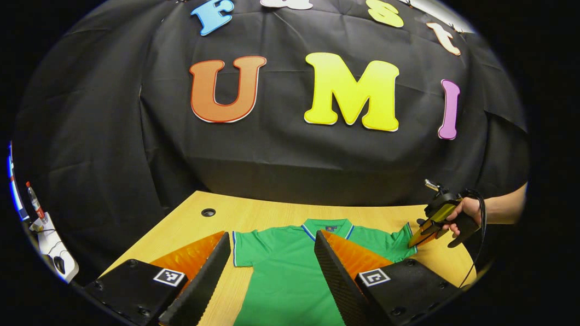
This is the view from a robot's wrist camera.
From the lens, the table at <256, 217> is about 57.0 cm away.
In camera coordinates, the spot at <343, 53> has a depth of 49.7 cm.
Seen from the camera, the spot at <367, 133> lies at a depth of 57.5 cm.
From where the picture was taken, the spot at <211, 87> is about 55.6 cm away.
